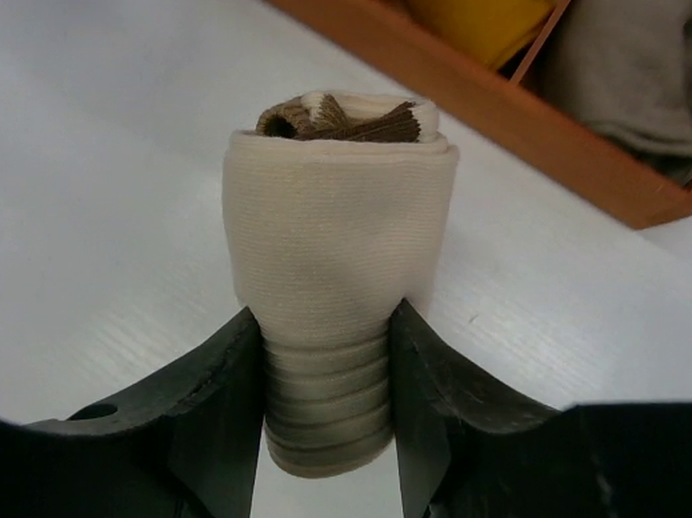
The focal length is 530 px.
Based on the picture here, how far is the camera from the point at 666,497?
0.100ft

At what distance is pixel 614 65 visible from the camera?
0.206m

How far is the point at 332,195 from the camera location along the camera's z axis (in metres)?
0.111

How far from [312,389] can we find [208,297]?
14.2 centimetres

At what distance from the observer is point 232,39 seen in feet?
0.852

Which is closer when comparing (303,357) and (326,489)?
(303,357)

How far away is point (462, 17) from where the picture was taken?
218 millimetres

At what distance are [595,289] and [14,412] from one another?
282mm

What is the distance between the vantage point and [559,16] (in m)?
0.210

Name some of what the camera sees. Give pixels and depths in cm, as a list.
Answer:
- table (39,120): 26.1 cm
- tray (546,147): 22.7 cm
- rolled sock (339,213): 11.3 cm
- taupe sock (626,67): 20.5 cm

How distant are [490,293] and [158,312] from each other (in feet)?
0.518

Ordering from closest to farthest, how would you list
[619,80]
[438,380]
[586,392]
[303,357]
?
[438,380]
[303,357]
[619,80]
[586,392]

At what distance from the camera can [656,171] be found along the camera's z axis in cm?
21.2

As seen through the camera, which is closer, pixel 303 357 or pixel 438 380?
pixel 438 380

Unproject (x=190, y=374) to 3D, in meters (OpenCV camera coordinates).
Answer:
(-0.027, 0.020, 0.092)

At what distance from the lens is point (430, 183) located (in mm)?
120

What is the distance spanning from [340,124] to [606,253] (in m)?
0.178

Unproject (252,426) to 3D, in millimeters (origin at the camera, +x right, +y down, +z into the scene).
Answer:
(-20, 36, 115)
